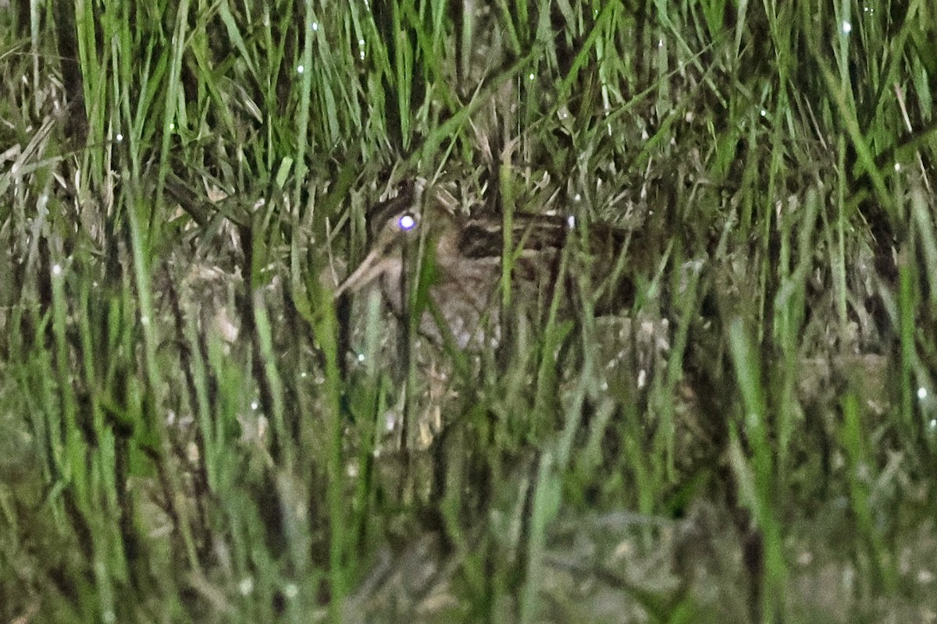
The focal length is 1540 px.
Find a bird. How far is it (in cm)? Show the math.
Location: (486, 264)
Opposite edges: (365, 258), (643, 270)
Apparent size = √((643 − 365)² + (270 − 258)²) = 278 px
Physical size ≈ 15.5 cm
Distance = focal length × physical size ÷ apparent size = 1540 × 15.5 ÷ 278 = 85.9 cm
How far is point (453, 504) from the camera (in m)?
0.684
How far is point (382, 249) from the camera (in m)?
0.845
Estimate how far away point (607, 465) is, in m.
0.701
